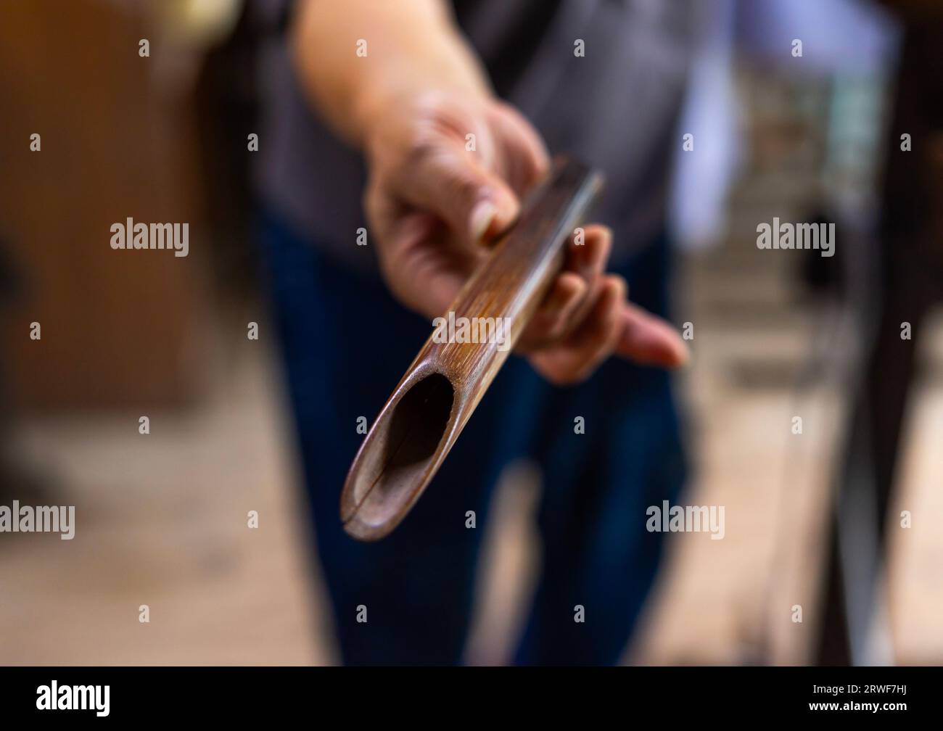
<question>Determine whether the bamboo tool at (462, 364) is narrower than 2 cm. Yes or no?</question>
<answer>no</answer>
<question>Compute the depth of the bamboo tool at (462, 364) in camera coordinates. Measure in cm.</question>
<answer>58.0</answer>
